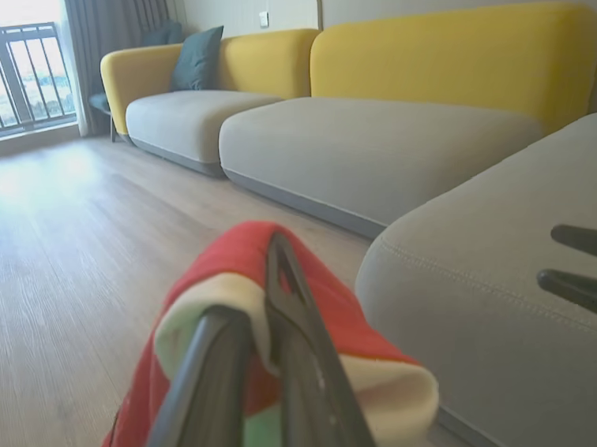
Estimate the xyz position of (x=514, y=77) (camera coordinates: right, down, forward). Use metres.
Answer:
(0.706, -0.481, 1.273)

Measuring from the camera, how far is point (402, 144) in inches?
41.30

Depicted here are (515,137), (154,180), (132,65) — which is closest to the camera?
(515,137)

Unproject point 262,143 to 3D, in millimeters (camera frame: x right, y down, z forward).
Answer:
(-144, -312, 1467)

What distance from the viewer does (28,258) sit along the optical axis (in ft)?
4.445

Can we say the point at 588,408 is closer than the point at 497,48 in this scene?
Yes

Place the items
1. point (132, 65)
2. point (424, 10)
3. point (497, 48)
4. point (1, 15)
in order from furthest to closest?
point (1, 15), point (132, 65), point (424, 10), point (497, 48)

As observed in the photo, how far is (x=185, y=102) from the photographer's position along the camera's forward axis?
6.800ft

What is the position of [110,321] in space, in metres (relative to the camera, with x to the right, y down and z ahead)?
(-0.510, 0.264, 1.018)

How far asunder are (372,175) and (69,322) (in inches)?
37.00

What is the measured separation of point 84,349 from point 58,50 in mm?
3335

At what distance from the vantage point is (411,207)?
1.053 m

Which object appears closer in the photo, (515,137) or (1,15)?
(515,137)

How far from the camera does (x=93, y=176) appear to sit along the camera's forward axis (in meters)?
2.169

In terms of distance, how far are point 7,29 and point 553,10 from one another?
3.756 metres

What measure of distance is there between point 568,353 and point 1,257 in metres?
1.704

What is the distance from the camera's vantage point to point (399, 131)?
3.704 feet

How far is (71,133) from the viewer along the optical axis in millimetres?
3189

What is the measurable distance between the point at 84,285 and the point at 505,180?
1179 mm

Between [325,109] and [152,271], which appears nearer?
[152,271]

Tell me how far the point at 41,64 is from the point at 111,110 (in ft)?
3.809

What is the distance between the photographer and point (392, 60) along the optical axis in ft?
5.223

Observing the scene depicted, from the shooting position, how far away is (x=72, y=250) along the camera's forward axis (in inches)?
54.95
